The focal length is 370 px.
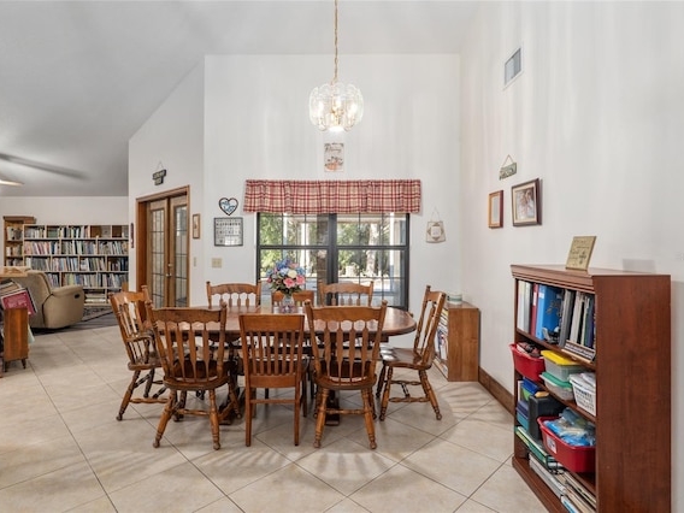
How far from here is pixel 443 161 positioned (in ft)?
13.7

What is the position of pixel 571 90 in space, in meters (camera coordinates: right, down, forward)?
(1.33, -0.96, 2.18)

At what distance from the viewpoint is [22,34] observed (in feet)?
12.1

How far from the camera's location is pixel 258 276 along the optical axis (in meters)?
4.24

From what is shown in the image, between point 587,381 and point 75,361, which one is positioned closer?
point 587,381

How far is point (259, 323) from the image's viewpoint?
209 cm

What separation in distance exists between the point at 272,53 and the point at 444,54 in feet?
6.28

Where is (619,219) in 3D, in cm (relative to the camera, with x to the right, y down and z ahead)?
(132, -17, 180)

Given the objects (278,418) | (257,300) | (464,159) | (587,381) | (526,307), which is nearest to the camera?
(587,381)

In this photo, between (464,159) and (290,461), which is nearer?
(290,461)

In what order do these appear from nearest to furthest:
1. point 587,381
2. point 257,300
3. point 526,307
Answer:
point 587,381, point 526,307, point 257,300

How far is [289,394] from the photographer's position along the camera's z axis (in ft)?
10.2

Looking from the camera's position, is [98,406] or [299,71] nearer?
[98,406]

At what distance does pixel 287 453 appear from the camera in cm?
219

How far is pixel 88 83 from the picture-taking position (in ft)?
14.7

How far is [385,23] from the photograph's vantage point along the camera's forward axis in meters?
3.69

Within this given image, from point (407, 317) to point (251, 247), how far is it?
218 centimetres

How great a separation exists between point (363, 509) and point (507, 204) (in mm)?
2384

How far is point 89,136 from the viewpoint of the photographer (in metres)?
5.55

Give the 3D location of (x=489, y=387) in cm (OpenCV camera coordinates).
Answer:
(126, 112, 320)

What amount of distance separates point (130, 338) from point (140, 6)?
10.3 feet

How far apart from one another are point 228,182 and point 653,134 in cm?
367

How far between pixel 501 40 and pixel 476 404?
2947 millimetres
